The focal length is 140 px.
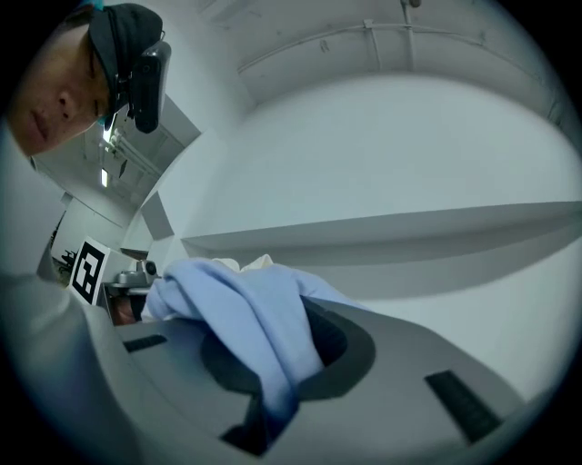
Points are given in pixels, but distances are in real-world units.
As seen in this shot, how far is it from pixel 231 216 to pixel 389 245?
46.6 centimetres

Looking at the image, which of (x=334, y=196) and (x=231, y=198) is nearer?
(x=334, y=196)

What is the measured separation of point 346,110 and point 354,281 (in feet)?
2.17

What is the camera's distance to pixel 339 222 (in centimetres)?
26.6

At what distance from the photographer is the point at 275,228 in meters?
0.32

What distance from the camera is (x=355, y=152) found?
32.0 centimetres

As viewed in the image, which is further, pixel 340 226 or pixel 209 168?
pixel 209 168

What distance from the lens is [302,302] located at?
0.09m

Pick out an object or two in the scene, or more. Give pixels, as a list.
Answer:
- dark cap (127, 23)

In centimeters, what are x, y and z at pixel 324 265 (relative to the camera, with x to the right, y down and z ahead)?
(9.6, 10.0, 38.3)

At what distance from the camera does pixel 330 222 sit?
269 mm

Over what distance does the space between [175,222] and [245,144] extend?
53.1cm

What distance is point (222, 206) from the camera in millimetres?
449

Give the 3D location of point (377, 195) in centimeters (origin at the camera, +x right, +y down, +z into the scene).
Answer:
(17.3, -7.1, 24.3)

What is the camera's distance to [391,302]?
272 millimetres

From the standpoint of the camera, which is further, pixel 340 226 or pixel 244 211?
pixel 244 211

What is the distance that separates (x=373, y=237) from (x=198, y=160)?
0.84 metres

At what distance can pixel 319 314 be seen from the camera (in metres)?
0.08
